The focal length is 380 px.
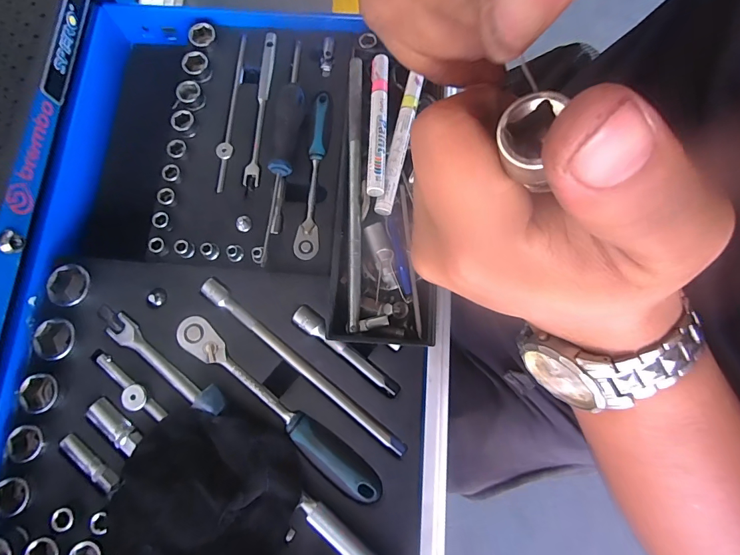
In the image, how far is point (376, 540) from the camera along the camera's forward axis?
0.330m

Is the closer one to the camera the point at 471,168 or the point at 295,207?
the point at 471,168

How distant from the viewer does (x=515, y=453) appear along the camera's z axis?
0.369 metres

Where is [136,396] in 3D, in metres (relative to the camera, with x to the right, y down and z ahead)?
(-0.215, 0.109, 0.351)

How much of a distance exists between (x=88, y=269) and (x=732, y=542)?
0.500 meters

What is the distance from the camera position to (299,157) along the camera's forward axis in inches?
16.04

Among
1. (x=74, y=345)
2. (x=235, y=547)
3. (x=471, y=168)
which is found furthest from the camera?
(x=74, y=345)

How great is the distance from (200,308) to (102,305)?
100mm

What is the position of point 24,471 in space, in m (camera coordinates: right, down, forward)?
(-0.307, 0.173, 0.340)

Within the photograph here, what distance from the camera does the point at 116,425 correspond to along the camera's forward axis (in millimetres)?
349

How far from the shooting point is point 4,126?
0.329 m

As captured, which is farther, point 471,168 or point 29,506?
point 29,506

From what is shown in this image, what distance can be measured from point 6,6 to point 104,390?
365 millimetres

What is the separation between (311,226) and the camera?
1.288ft

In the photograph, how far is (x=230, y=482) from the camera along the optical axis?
32.9 centimetres

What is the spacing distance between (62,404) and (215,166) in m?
0.271

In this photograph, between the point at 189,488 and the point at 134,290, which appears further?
the point at 134,290

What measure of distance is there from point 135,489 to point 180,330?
140 millimetres

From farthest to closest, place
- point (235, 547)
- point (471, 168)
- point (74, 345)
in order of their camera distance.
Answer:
point (74, 345)
point (235, 547)
point (471, 168)

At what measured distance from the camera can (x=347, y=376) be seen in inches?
14.28

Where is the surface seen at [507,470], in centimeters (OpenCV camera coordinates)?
(13.4, 18.8, 37.1)

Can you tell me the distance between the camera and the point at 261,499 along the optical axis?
33.9 centimetres

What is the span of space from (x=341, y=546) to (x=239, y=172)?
36.9cm
